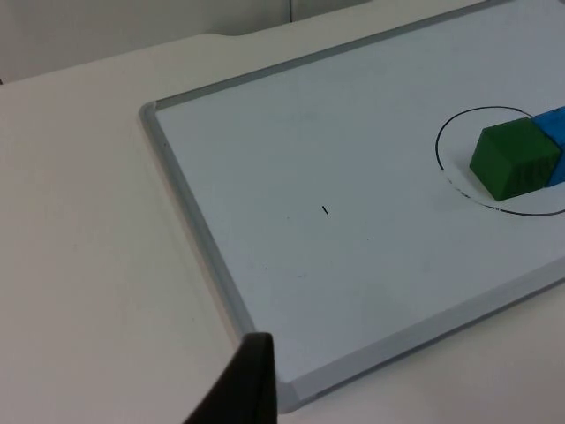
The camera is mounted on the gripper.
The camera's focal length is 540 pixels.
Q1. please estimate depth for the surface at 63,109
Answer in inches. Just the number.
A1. 24.9

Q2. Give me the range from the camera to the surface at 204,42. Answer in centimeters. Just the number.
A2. 71.6

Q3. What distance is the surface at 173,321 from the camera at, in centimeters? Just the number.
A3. 44.1

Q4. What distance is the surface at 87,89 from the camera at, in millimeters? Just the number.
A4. 655

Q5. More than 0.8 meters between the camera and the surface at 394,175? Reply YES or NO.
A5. NO

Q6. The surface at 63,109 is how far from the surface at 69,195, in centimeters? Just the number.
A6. 14.7

